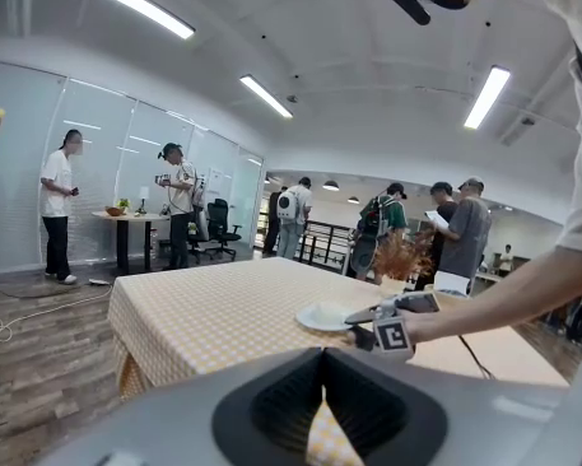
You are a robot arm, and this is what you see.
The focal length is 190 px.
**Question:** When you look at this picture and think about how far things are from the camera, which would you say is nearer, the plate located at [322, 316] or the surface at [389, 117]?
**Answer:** That would be the plate located at [322, 316].

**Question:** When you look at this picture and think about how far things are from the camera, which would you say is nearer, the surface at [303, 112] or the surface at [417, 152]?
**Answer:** That would be the surface at [417, 152].

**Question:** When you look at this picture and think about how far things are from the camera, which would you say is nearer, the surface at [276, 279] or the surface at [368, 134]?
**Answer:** That would be the surface at [276, 279].

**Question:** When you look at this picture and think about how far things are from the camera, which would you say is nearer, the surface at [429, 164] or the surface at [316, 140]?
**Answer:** That would be the surface at [429, 164].

